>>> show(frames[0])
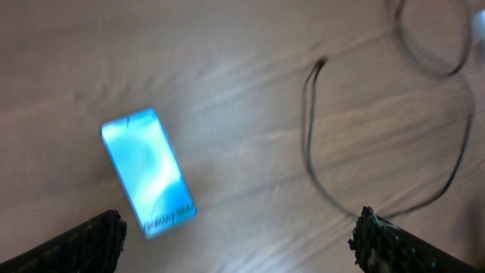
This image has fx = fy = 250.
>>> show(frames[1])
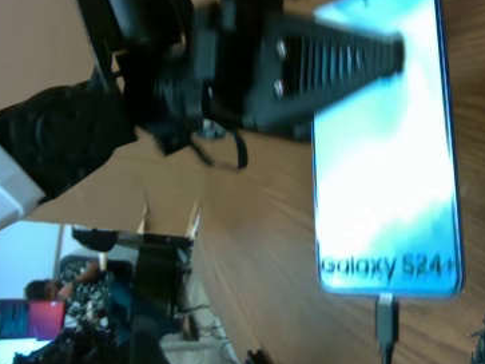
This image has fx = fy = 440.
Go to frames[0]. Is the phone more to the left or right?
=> left
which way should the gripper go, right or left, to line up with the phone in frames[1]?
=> right
